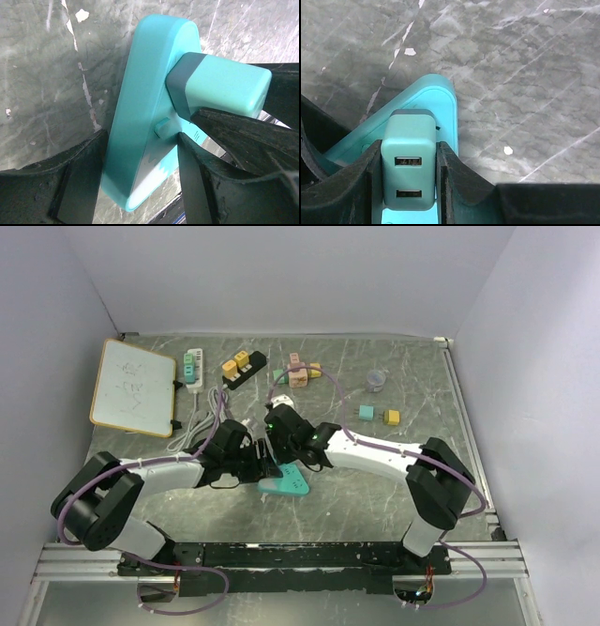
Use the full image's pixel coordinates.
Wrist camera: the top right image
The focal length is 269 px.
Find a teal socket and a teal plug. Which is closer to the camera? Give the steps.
Teal socket: at (441, 99), depth ≈ 16.0 cm
Teal plug: at (409, 157), depth ≈ 12.4 cm
Depths: 12.4 < 16.0
Answer: teal plug
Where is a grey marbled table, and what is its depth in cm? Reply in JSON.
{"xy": [526, 55], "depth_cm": 20.3}
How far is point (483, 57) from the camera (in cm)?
20.6
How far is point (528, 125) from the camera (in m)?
0.213
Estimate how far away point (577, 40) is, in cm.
19.7
